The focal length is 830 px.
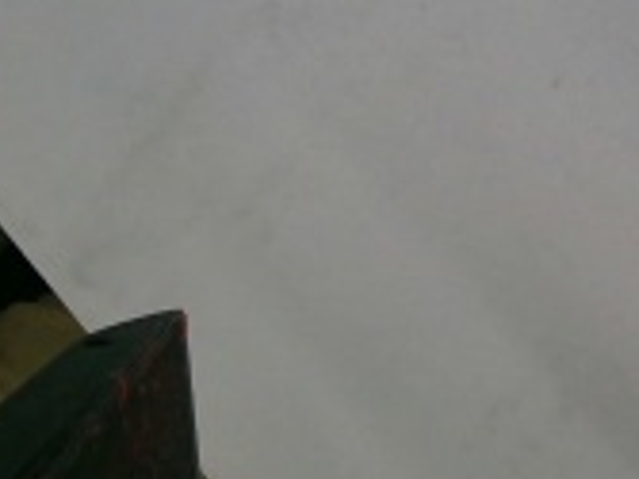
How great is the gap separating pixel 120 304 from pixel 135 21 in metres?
0.08

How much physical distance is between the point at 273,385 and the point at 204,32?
0.313 feet

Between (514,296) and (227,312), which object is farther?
(227,312)

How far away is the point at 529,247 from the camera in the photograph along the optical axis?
0.658 ft

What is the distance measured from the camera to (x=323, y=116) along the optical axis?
0.22 meters

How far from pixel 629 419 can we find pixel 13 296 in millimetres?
410

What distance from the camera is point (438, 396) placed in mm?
205

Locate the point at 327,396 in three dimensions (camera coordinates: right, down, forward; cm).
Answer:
(0.2, 4.0, 21.4)

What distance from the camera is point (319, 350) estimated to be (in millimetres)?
216

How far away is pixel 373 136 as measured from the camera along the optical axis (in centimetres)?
21.6

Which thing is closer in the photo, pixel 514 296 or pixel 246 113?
pixel 514 296

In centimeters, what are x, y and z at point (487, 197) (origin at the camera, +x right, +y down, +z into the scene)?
(4.2, -1.1, 20.5)

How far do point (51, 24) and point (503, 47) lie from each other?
4.99 inches

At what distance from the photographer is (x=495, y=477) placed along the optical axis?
0.20 metres

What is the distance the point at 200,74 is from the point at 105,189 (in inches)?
1.61

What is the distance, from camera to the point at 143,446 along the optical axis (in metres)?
0.09

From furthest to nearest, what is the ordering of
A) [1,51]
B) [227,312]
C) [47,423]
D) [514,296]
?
[1,51] → [227,312] → [514,296] → [47,423]

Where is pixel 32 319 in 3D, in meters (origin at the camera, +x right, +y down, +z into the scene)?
(-0.153, 0.045, 0.477)

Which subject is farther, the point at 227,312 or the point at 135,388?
the point at 227,312

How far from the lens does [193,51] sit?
234 mm

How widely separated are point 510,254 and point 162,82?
105mm

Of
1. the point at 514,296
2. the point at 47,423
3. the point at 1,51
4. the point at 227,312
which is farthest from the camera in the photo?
the point at 1,51

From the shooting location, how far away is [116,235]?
23.7cm
